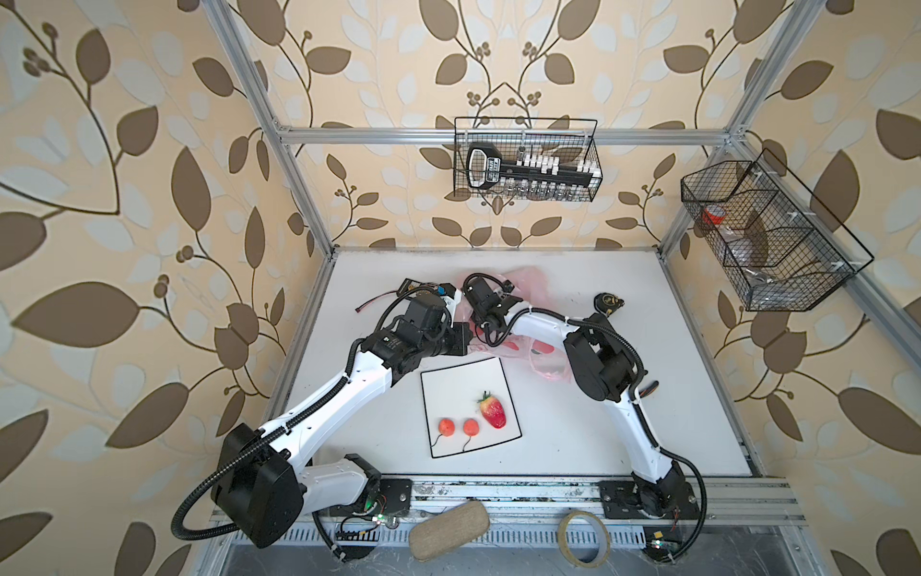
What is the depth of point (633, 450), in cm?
64.3
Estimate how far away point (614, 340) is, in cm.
61.5
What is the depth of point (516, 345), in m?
0.939
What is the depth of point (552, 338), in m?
0.648
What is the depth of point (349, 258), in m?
1.226
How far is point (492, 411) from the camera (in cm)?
82.7
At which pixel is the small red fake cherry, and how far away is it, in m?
(471, 426), 0.815 m
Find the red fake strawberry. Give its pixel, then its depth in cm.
(493, 412), 82.8 cm
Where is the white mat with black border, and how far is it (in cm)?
(446, 388), 118.5 cm
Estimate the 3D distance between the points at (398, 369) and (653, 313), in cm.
82.2
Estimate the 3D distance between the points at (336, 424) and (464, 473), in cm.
42.0
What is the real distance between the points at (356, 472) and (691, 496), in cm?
69.3
